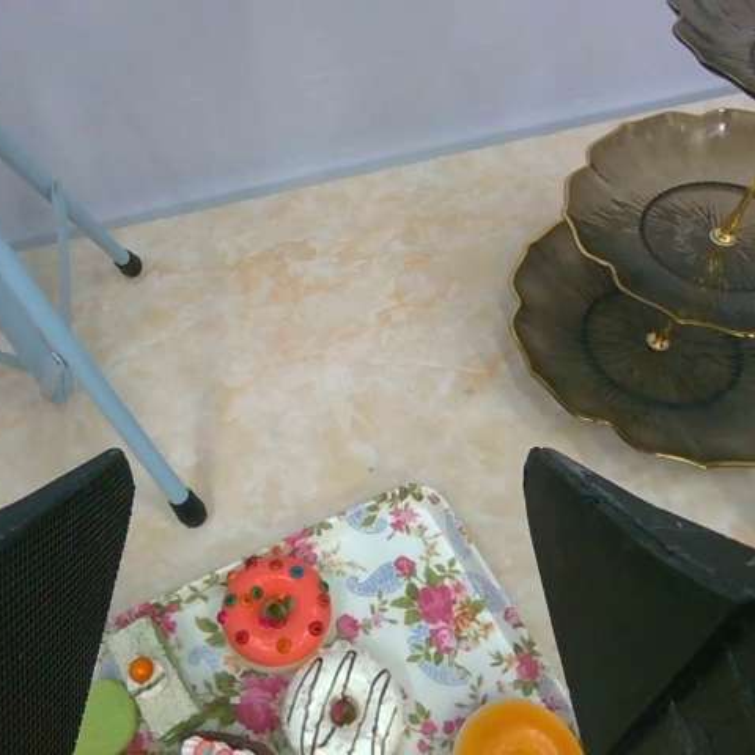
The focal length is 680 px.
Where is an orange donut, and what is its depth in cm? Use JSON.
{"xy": [276, 609], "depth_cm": 40.2}
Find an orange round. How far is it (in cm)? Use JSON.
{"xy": [142, 667], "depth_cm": 37.0}
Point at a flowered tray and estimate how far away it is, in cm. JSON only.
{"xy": [425, 609], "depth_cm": 42.7}
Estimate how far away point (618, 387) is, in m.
0.513
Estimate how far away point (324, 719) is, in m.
0.365
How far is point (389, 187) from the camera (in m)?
0.652
